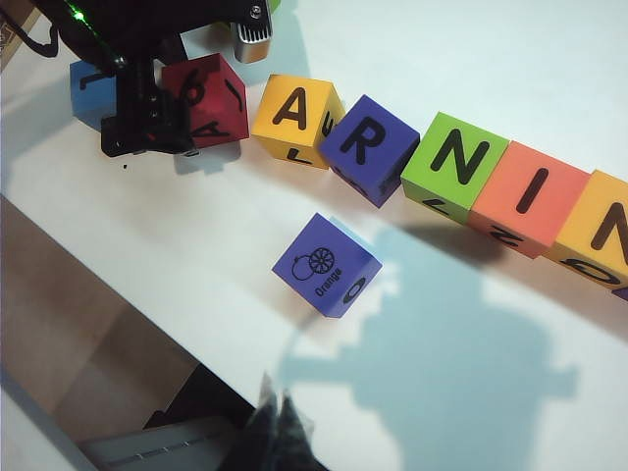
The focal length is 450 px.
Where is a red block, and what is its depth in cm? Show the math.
Position in the image: (214, 92)
Edge pixels: (197, 59), (218, 144)
Size in pixels = sqrt((218 - 197)^2 + (144 - 59)^2) = 88 px
True size ≈ 7.0 cm
Distance from the camera = focal length * true size / size in pixels = 450 * 7.0 / 88 = 35.8 cm
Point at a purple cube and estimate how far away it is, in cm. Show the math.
Position in the image: (371, 144)
Edge pixels: (346, 180), (397, 118)
Size in pixels = sqrt((397 - 346)^2 + (180 - 118)^2) = 80 px
True size ≈ 5.6 cm
Distance from the camera = focal length * true size / size in pixels = 450 * 5.6 / 80 = 31.5 cm
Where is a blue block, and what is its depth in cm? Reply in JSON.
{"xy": [92, 92], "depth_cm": 38.7}
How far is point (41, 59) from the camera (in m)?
0.483
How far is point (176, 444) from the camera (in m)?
0.770
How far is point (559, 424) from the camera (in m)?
0.299
